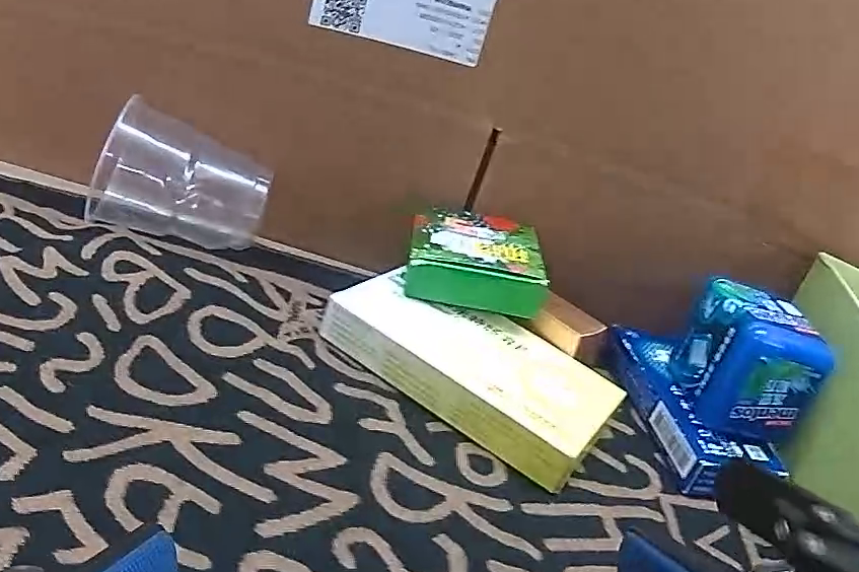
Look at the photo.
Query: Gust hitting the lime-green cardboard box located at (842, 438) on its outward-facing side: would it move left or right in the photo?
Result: left
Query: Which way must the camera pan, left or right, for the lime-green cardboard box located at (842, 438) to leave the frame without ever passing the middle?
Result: left
